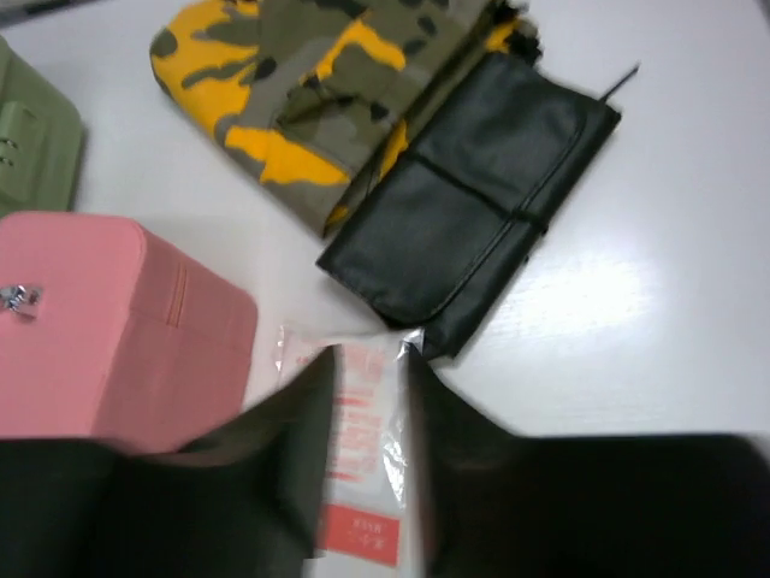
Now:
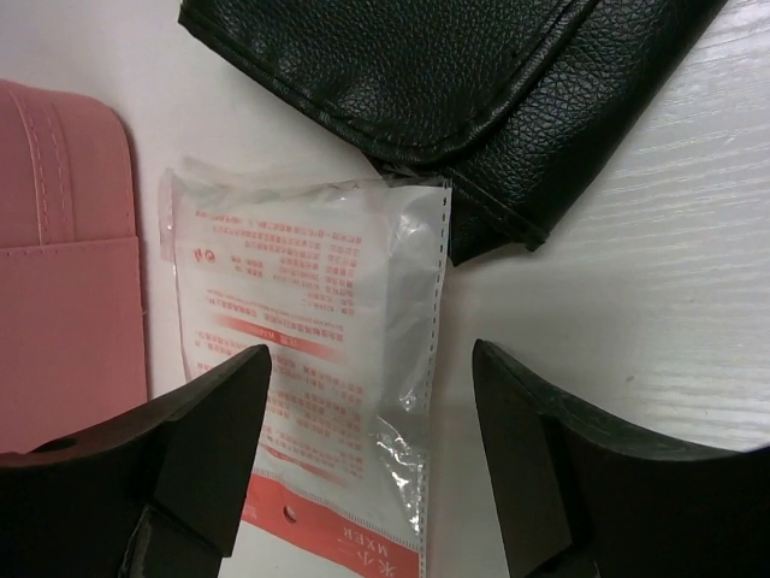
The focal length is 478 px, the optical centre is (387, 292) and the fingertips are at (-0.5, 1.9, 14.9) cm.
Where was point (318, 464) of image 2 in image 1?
[347, 472]
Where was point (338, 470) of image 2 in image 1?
[359, 473]
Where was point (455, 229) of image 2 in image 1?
[424, 347]
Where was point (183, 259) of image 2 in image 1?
[288, 361]
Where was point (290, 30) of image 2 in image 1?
[365, 273]
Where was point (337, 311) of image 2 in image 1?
[371, 382]
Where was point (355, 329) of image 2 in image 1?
[379, 389]
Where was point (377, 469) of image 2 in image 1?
[382, 466]
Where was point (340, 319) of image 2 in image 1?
[372, 386]
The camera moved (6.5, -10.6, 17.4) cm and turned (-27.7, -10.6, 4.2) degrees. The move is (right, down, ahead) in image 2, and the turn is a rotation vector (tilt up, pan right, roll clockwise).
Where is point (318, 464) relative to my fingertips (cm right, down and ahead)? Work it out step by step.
Match in image 1: (347, 472)
Lens distortion: small
Without the rotation = (347, 472) rotated by (27.7, 10.6, -4.2) degrees = (441, 232)
Parallax in y = 232 - 464 = -232 px
Pixels from centre = 232 - 292 = -60 px
Depth = (focal length * move down - pixels from centre * move ahead) / parallax = (478 * (-10.6) - (-60) * 17.4) / (-232) = (-5066.8 - (-1044)) / (-232) = -4022.8 / (-232) = 17.3 cm
Right of the camera = (x - centre x) * depth / focal length = (318 - 387) * 17.3 / 478 = -2.5 cm
Down from the camera = (y - centre y) * depth / focal length = (464 - 292) * 17.3 / 478 = 6.2 cm
From the fingertips = (right, down, depth) - fingertips = (-2.5, 6.2, 17.3) - (-0.5, 1.9, 14.9) = (-2.0, 4.3, 2.4) cm
Would the fingertips close on that exact spot? no
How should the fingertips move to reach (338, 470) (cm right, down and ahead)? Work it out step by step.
Match in image 1: (359, 473)
Lens distortion: small
Without the rotation = (359, 473) rotated by (27.7, 10.6, -4.2) degrees = (453, 232)
Parallax in y = 232 - 470 = -238 px
Pixels from centre = 232 - 292 = -60 px
Depth = (focal length * move down - pixels from centre * move ahead) / parallax = (478 * (-10.6) - (-60) * 17.4) / (-238) = (-5066.8 - (-1044)) / (-238) = -4022.8 / (-238) = 16.9 cm
Right of the camera = (x - centre x) * depth / focal length = (338 - 387) * 16.9 / 478 = -1.7 cm
Down from the camera = (y - centre y) * depth / focal length = (470 - 292) * 16.9 / 478 = 6.3 cm
From the fingertips = (right, down, depth) - fingertips = (-1.7, 6.3, 16.9) - (-0.5, 1.9, 14.9) = (-1.2, 4.4, 2.0) cm
Would the fingertips close on that exact spot? no
